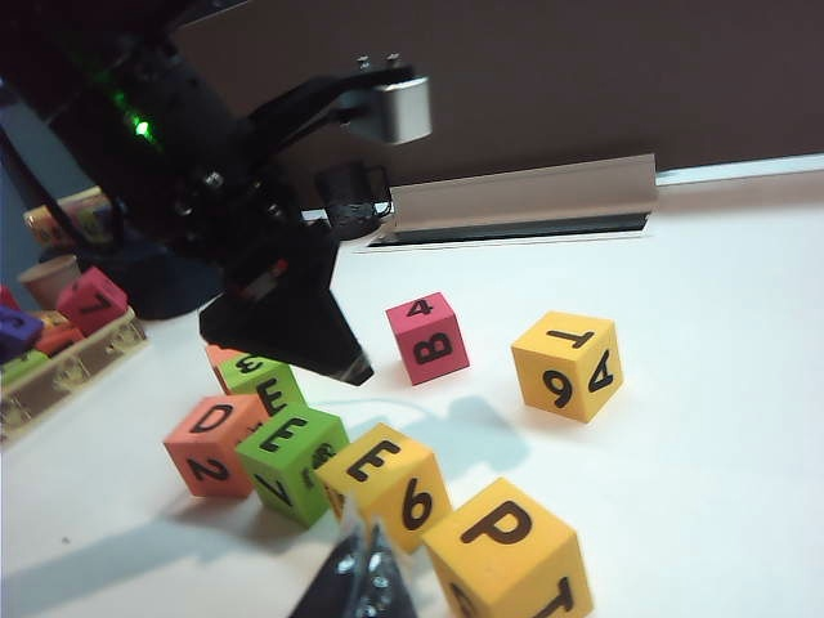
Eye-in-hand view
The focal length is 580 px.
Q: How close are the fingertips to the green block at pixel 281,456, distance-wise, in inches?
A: 10.9
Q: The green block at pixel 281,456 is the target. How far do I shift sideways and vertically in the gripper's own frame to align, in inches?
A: 3.1 left; 7.2 down
